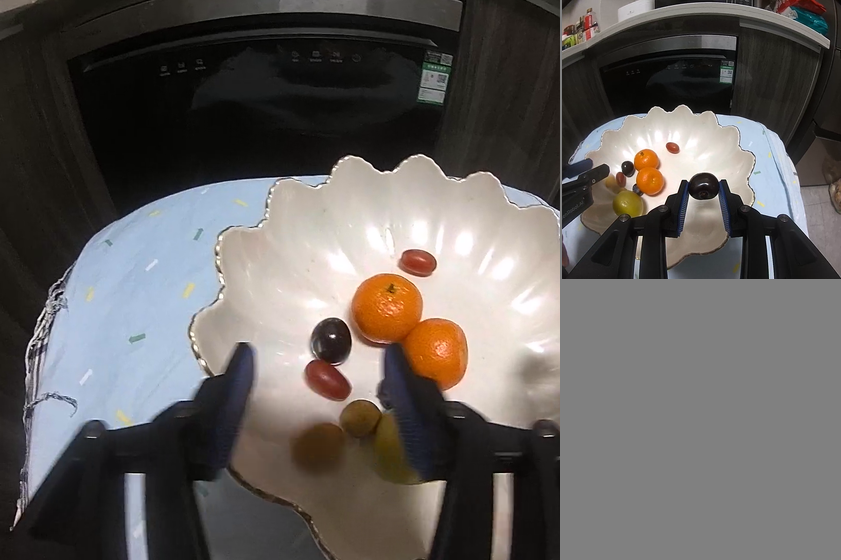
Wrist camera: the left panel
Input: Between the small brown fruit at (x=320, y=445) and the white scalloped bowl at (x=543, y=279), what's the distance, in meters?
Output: About 0.211 meters.
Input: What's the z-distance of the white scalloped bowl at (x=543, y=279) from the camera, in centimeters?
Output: About 21.0 centimeters.
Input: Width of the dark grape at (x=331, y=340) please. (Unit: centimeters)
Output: About 2.5 centimeters.
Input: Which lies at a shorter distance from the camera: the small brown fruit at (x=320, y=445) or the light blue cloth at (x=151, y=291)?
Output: The small brown fruit.
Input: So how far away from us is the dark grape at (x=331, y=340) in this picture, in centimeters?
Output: About 18.3 centimeters.
